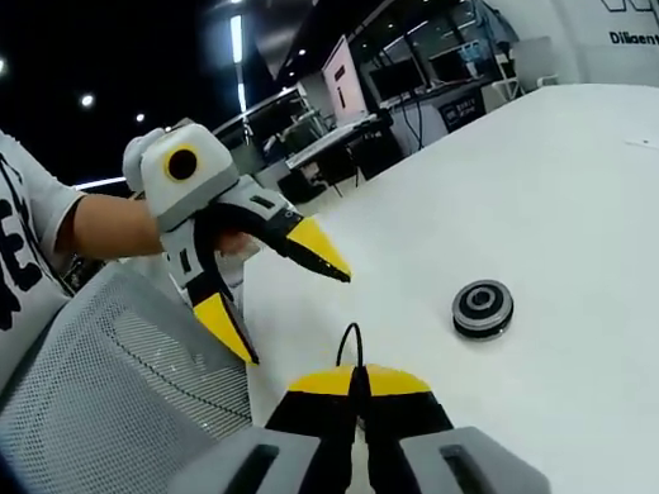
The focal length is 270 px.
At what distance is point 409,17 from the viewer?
275.9 cm

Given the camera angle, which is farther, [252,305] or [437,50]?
[437,50]

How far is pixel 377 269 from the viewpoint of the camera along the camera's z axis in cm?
28.3

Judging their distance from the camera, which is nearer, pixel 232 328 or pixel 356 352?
pixel 232 328

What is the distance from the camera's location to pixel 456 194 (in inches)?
12.78

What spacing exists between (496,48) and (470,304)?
243.5 cm

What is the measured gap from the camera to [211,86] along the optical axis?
345.3cm

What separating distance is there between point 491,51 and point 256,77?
3942 mm

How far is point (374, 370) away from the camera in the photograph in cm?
9.9

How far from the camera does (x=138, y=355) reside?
18.1 cm

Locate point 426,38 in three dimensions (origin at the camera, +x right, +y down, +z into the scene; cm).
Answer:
(135.1, -306.2, 286.9)

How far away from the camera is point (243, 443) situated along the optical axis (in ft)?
0.165

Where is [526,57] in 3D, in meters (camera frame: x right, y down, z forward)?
(1.521, -1.506, 1.281)

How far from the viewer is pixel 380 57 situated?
12.373 ft

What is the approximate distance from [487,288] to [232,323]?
16.4 centimetres

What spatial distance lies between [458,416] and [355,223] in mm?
327

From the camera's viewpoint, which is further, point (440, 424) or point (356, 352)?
point (356, 352)

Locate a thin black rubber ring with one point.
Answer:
(350, 338)
